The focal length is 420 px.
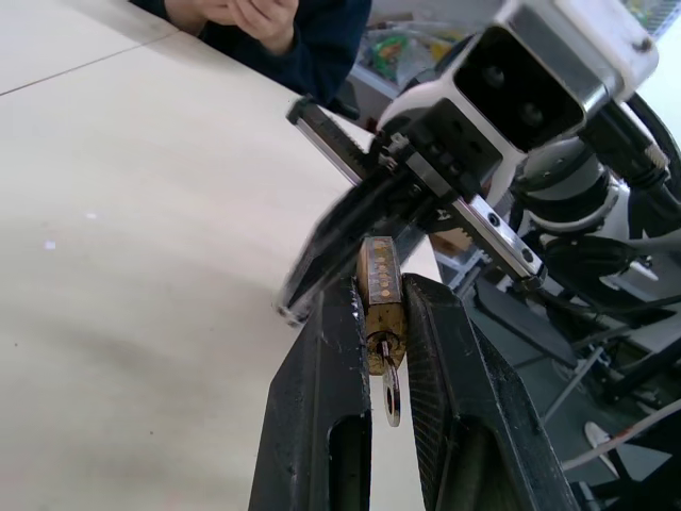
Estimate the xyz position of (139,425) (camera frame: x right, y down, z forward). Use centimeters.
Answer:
(-7.7, 6.4, 15.9)

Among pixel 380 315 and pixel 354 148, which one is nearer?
pixel 380 315

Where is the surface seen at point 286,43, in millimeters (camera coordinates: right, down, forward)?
(-76, -303, 590)

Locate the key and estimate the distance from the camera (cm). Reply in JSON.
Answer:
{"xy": [391, 388], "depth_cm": 9.6}

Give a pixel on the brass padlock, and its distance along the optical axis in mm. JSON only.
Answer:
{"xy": [380, 298], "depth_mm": 90}

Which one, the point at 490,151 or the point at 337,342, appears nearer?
the point at 337,342

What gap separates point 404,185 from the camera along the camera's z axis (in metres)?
0.154

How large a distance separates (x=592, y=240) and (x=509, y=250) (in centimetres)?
17.6

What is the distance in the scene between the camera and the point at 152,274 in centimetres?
22.0

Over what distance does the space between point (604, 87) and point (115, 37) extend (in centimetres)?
49.3

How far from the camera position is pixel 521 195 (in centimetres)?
28.1

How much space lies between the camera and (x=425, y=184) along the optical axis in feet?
0.501

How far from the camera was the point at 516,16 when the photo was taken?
0.117m

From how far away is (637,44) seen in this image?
4.69 inches

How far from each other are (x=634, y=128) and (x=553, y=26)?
0.059 metres

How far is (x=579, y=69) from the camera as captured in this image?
0.387ft

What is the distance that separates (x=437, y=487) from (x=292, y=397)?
1.03 inches

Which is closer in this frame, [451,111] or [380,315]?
[380,315]

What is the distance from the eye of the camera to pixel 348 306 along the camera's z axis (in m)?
0.080
